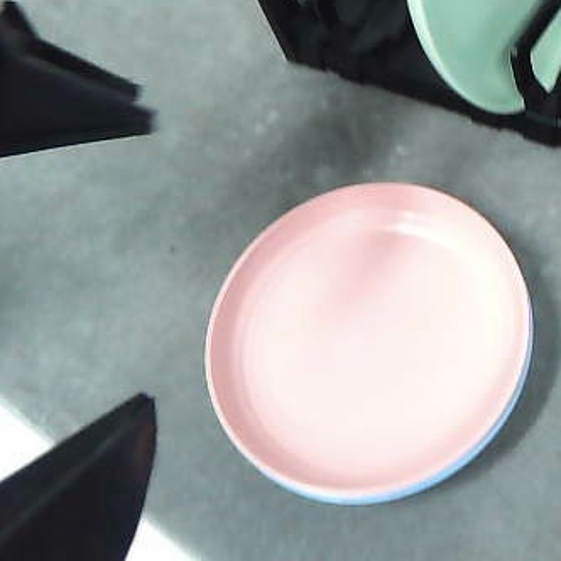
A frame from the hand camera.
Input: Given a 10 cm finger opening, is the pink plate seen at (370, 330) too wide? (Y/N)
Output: Y
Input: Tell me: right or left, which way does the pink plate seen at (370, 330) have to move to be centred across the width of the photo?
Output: left
